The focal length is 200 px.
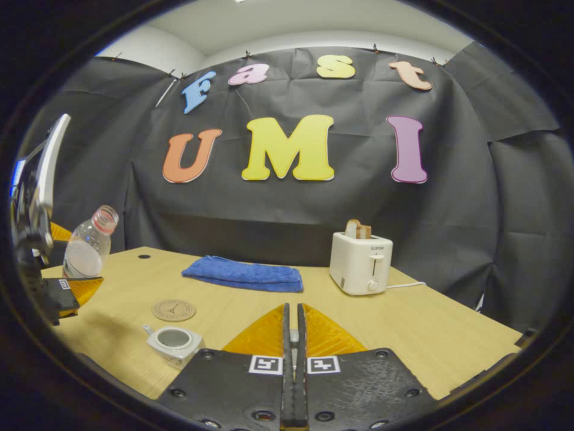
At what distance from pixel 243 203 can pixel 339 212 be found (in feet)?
1.141

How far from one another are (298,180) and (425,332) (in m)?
0.639

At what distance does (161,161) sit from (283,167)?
0.625 metres

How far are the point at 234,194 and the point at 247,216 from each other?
4.31 inches

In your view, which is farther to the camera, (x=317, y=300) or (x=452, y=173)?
(x=452, y=173)

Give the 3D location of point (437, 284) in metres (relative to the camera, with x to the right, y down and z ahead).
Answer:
(0.589, 0.305, 0.529)

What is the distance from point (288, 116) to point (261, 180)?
322 mm

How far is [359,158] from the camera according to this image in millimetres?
613

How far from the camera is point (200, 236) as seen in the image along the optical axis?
71.4 cm

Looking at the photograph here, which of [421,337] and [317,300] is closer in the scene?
[421,337]

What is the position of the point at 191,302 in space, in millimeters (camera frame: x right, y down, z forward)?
(-220, 221, 353)

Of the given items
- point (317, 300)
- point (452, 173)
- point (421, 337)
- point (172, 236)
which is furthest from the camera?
point (172, 236)

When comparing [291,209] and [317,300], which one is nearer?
[317,300]

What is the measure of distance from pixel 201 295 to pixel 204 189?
48.2cm

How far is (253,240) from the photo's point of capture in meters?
0.698

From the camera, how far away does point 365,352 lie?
0.210 ft

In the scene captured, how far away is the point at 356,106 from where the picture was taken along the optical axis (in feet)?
2.030

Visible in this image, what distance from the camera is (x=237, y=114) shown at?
0.739 m

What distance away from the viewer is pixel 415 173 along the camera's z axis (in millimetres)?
549

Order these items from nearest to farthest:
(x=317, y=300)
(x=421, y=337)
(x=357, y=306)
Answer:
(x=421, y=337)
(x=357, y=306)
(x=317, y=300)

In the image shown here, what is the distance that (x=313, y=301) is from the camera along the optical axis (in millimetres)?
419

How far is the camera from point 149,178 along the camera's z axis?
74.9cm

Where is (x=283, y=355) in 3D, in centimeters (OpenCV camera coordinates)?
(-0.3, 7.9, 7.1)
